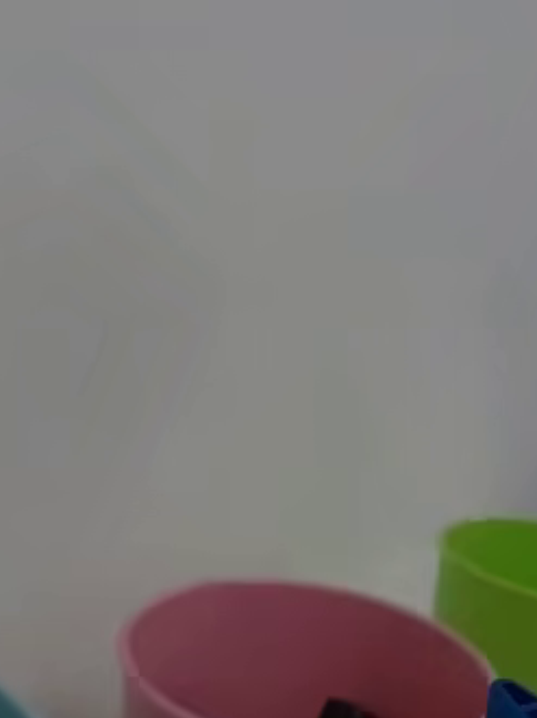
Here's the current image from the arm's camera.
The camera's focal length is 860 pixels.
- is pixel 529,314 closer than 50 centimeters to the camera
(Y/N)
- N
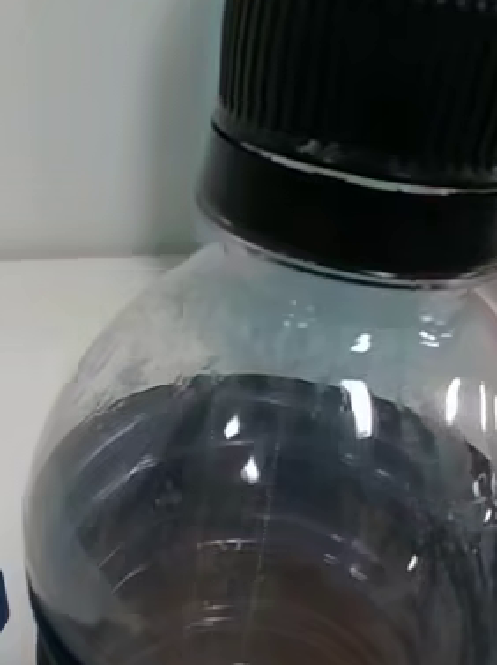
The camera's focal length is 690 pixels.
- is pixel 170,18 closer than 80 centimeters to the camera
(Y/N)
- Y
